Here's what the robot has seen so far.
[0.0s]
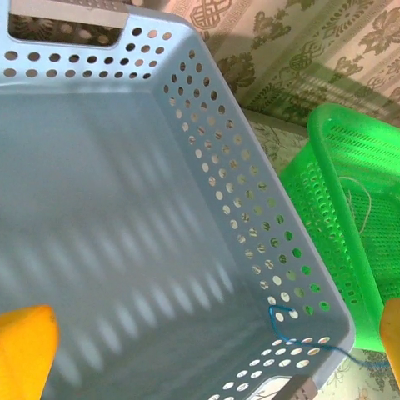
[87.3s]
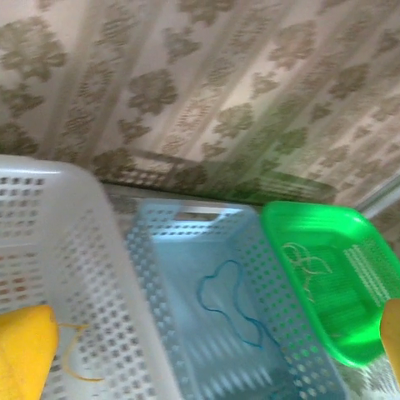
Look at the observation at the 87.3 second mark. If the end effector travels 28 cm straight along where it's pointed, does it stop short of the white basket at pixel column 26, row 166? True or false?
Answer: False
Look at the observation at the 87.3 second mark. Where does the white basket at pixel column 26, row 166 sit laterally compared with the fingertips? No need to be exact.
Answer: Left: 18 cm
